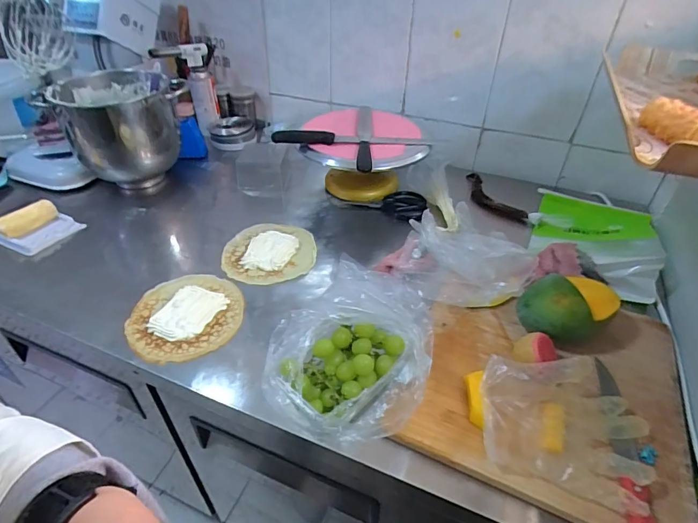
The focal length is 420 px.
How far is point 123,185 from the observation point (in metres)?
0.91

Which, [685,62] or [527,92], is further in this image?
[527,92]

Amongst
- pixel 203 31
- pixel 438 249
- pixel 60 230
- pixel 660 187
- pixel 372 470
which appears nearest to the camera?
pixel 372 470

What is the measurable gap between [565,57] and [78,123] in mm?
959

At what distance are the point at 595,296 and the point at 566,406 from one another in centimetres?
19.6

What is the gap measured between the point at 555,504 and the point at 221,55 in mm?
1152

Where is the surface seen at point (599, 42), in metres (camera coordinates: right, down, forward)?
(0.483, -0.424, 0.818)

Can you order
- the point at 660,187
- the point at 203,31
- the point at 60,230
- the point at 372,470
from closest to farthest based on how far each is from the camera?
the point at 372,470
the point at 60,230
the point at 660,187
the point at 203,31

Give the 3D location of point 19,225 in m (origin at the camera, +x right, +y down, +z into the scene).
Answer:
(-0.604, -0.065, 0.776)

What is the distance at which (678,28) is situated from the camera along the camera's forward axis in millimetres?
754

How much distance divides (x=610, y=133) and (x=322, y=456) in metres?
0.88

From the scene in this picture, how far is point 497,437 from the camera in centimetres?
48.8

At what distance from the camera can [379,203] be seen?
3.003ft

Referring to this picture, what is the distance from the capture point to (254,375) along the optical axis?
22.95 inches

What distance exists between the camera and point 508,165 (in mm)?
1026

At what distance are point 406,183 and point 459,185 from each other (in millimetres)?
133

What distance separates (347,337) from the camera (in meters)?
0.56

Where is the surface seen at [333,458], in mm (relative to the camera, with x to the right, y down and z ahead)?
(-19, 241, 517)

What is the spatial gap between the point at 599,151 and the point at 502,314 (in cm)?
53.5

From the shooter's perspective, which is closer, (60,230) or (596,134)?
(60,230)

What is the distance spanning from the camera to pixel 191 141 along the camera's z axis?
1023 mm

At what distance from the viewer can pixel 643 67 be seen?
0.71m

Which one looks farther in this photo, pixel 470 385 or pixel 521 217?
pixel 521 217
